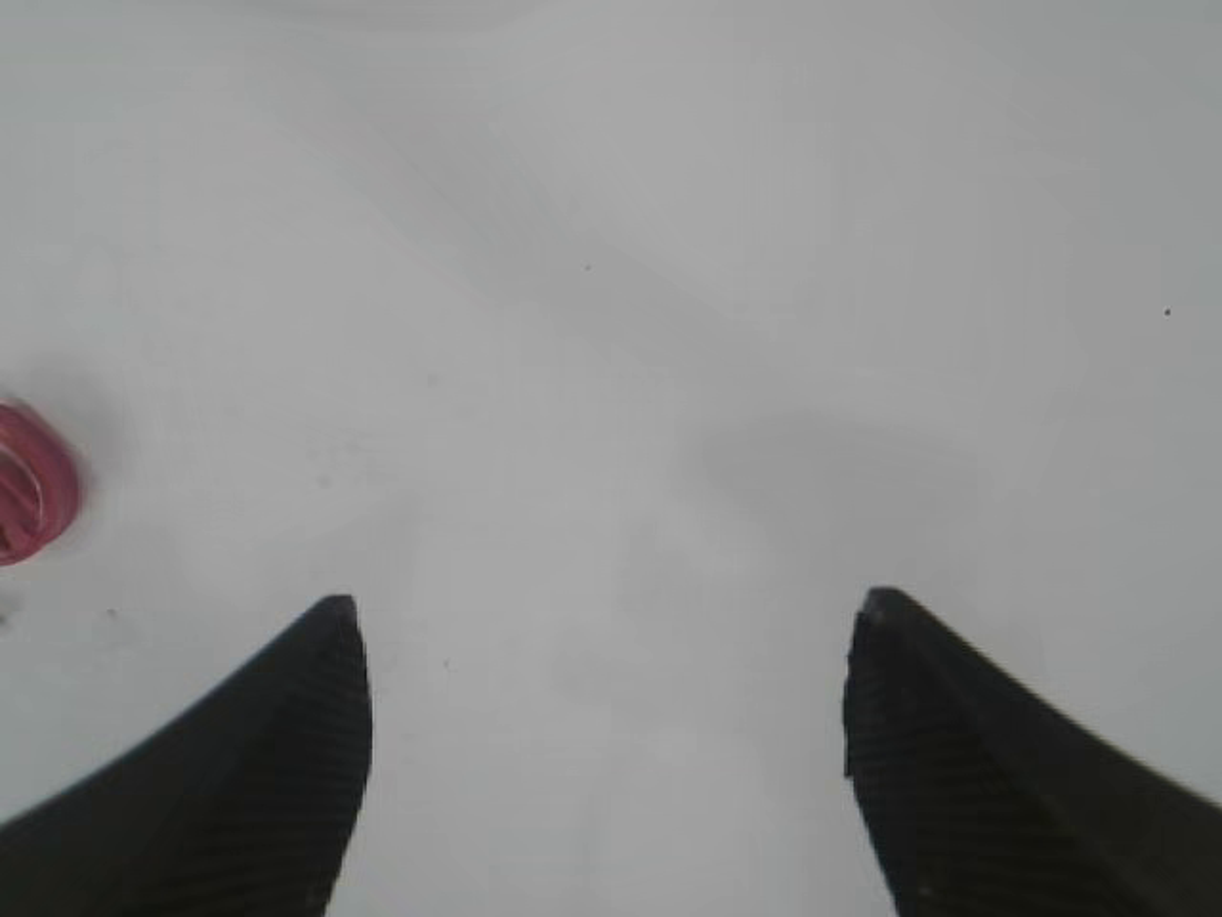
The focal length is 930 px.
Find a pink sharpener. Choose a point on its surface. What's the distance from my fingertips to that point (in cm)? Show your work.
Where the fingertips would meet: at (605, 619), depth ≈ 12.1 cm
Pink sharpener: at (31, 484), depth ≈ 25.6 cm
Forward = object depth - fingertip depth = 25.6 - 12.1 = 13.5 cm
Right of the fingertips ≈ -15.6 cm
Down from the fingertips ≈ -0.9 cm
Distance = sqrt(forward^2 + right^2 + down^2) = sqrt(13.5^2 + (-15.6)^2 + (-0.9)^2) = 20.6 cm
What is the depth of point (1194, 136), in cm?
31.2
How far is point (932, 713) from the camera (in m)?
0.093
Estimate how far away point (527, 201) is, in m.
0.281
